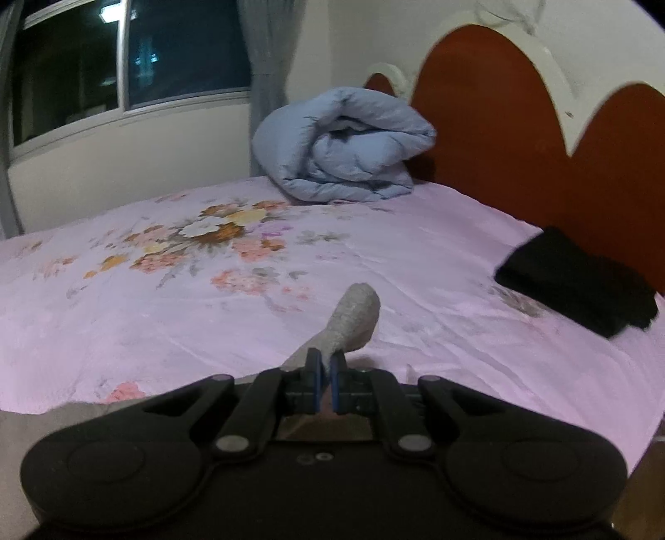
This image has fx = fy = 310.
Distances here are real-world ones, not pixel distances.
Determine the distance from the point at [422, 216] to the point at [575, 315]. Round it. 47 cm
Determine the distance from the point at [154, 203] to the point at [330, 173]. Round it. 66 cm
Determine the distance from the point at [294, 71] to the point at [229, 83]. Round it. 38 cm
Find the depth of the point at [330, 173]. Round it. 82 cm
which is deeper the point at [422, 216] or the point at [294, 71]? The point at [294, 71]
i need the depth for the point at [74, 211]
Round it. 127 cm
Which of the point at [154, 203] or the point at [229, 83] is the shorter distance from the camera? The point at [154, 203]
